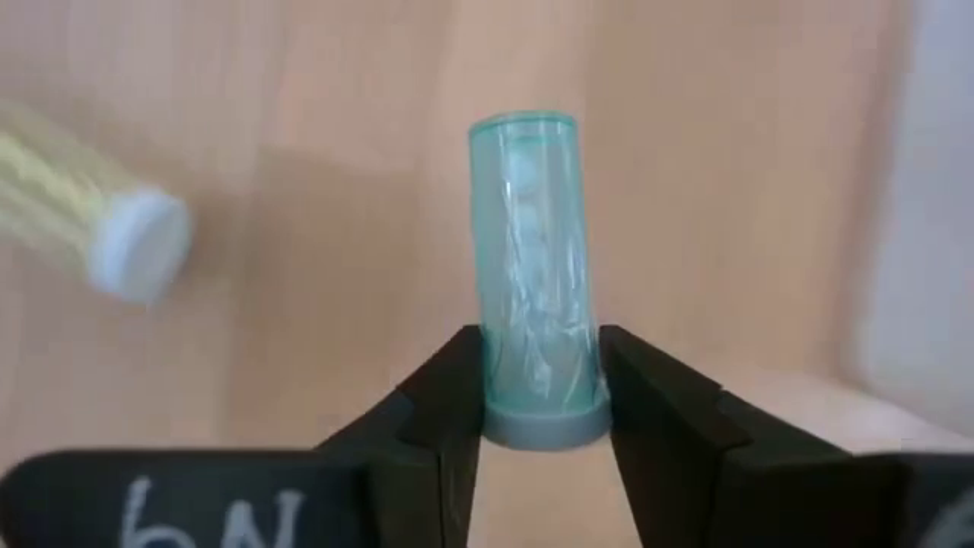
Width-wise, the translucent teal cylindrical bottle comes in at 2.3 centimeters.
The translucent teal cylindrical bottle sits 9.1 centimeters from the camera.
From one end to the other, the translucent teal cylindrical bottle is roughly 6.3 centimeters.
